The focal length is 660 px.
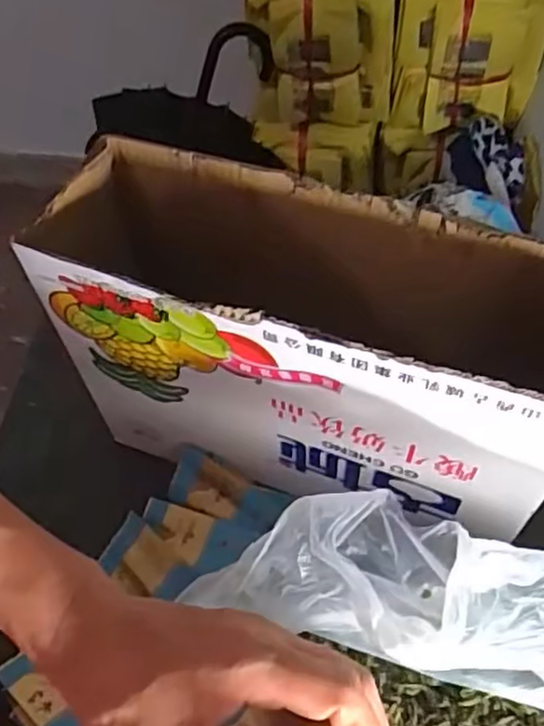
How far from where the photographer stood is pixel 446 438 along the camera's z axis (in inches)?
15.18

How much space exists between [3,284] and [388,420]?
63.31 inches

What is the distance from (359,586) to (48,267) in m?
0.257

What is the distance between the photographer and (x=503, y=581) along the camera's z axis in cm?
31.3

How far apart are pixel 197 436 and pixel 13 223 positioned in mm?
1631

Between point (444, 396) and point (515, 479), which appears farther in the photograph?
point (515, 479)

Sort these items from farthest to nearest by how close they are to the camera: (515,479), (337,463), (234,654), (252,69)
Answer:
(252,69)
(337,463)
(515,479)
(234,654)

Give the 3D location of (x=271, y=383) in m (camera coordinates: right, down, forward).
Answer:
(0.000, 0.013, 0.415)

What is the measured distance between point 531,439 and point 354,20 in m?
0.948

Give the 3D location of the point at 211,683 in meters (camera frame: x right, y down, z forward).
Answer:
(-0.024, 0.125, 0.251)

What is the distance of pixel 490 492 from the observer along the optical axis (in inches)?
16.17

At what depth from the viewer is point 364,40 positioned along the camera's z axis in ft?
3.642

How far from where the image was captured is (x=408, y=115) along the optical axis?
1.224 metres

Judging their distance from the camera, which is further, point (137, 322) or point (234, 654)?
point (137, 322)

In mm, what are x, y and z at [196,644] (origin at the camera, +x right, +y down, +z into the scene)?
(-31, 115, 265)

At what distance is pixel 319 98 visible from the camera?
119.6cm

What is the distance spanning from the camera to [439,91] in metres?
1.162

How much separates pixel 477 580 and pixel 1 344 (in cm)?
156.9

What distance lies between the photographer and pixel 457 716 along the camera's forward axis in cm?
32.3

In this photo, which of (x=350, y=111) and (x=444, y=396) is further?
(x=350, y=111)

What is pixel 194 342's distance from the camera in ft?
1.351

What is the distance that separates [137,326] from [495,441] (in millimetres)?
228

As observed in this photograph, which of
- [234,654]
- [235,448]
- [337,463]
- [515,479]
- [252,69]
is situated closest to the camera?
[234,654]
